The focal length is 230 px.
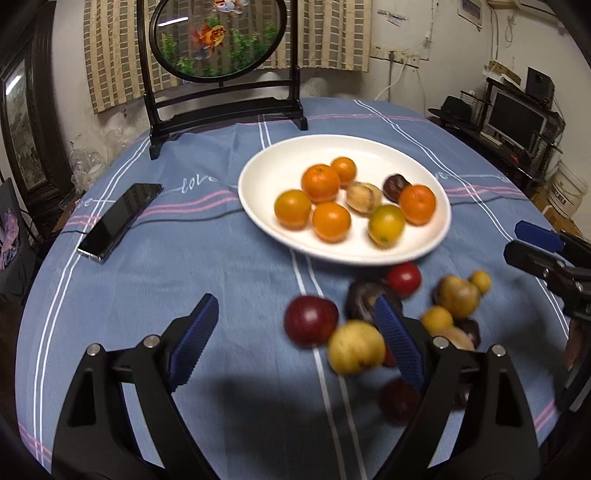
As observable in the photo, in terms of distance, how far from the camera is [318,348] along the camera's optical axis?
153 mm

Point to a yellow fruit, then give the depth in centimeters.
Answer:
(355, 347), 12.2 centimeters

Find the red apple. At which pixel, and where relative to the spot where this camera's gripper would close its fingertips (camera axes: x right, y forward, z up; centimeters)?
(310, 320), offset (1.0, 0.7, -2.0)

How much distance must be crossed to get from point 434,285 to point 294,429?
174 millimetres

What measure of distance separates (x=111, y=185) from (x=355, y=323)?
43.6 cm

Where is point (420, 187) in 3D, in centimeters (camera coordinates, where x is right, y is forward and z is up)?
(13.9, 22.1, 5.2)

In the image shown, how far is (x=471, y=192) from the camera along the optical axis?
28.9 cm

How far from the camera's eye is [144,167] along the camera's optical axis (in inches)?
14.22

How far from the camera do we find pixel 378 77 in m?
0.972

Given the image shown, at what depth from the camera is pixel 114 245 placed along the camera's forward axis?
0.219 meters

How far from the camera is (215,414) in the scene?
0.112 metres

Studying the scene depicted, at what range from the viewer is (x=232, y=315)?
0.560ft

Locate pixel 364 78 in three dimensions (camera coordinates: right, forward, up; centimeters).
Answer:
(37.5, 97.6, 83.9)

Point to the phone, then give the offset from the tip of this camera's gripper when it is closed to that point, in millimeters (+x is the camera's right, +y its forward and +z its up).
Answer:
(120, 222), offset (-238, 111, 51)

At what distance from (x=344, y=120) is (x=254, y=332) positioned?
499 millimetres

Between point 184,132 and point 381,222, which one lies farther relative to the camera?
point 184,132

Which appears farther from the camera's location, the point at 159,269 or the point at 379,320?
the point at 159,269

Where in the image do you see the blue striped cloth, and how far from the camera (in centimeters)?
(166, 266), 20.3 centimeters

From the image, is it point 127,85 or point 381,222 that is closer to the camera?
point 381,222

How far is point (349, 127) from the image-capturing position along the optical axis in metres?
0.455

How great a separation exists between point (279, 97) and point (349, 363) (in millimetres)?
1184
